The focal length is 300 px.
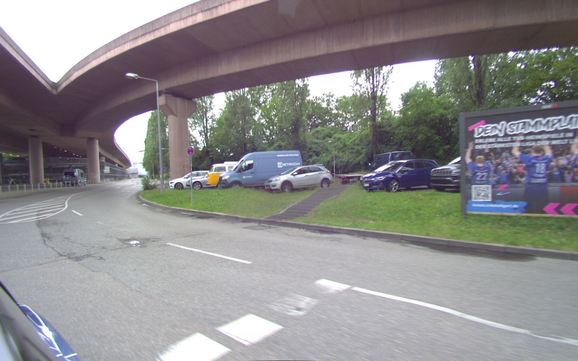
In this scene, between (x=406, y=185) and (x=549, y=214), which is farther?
(x=406, y=185)

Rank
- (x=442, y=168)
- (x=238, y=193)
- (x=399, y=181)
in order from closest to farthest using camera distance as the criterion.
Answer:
1. (x=442, y=168)
2. (x=399, y=181)
3. (x=238, y=193)

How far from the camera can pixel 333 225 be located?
29.1ft

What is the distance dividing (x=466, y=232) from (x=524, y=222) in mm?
1797

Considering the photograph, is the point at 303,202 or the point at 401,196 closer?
the point at 303,202

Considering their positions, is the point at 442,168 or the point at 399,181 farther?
the point at 399,181

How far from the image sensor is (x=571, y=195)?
7.11m

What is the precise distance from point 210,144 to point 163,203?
45.4 m

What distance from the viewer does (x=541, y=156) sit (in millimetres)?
7391

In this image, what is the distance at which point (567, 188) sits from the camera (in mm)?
7127

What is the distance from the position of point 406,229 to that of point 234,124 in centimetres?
5403

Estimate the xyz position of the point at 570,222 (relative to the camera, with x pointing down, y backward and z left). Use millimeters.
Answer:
(980, -7047, -6716)

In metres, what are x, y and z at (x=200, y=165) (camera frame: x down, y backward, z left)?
(-2.62, -59.10, 16.56)

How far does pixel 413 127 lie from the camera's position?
1303 inches

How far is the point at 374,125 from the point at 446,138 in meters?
8.00

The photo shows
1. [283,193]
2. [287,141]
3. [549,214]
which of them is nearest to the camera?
[549,214]

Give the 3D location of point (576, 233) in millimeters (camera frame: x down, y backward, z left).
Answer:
(1136, -6532, -6354)

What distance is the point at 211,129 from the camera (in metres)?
57.2

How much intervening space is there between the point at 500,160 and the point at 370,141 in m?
28.4

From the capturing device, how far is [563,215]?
7.18 meters

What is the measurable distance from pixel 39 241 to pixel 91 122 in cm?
4486

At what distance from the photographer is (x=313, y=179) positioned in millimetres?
18378

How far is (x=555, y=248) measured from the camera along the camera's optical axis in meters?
5.62
